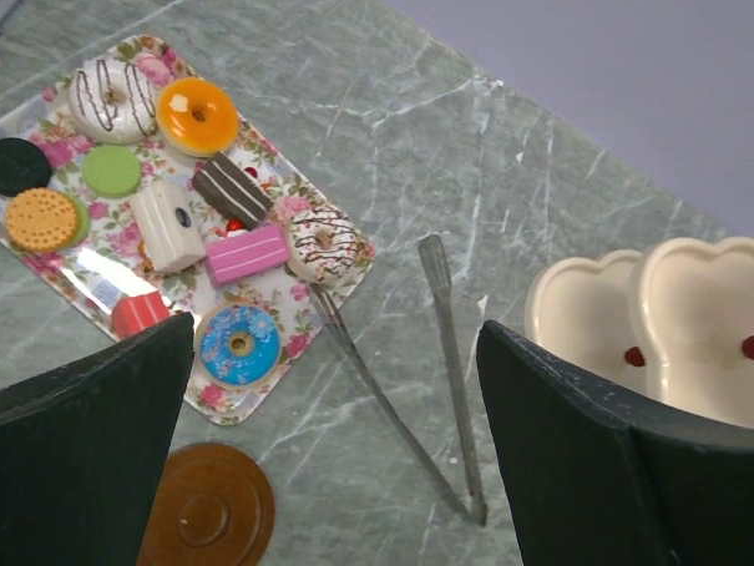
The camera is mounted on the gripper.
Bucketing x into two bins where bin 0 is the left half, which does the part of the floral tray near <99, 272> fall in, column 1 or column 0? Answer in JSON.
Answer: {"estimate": "column 0"}
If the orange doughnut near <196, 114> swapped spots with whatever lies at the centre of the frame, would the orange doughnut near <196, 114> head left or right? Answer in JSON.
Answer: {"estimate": "right"}
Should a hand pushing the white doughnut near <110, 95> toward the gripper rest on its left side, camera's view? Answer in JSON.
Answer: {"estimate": "yes"}
